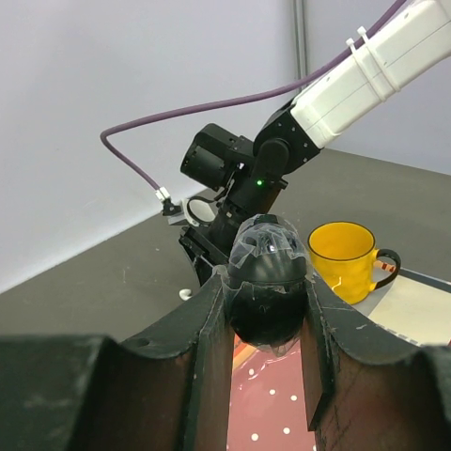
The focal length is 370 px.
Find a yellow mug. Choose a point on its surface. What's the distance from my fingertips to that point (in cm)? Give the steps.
Where the fingertips would meet: at (267, 273), depth ≈ 14.9 cm
Yellow mug: at (352, 239), depth ≈ 51.7 cm
Ahead = object depth - fingertip depth = 51.7 - 14.9 = 36.8 cm
Right of the fingertips ≈ 12.3 cm
Down from the fingertips ≈ -0.1 cm
Distance = sqrt(ahead^2 + right^2 + down^2) = sqrt(36.8^2 + 12.3^2 + (-0.1)^2) = 38.8 cm
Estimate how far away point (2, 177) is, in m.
0.599
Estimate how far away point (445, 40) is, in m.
0.316
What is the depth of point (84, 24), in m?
0.611
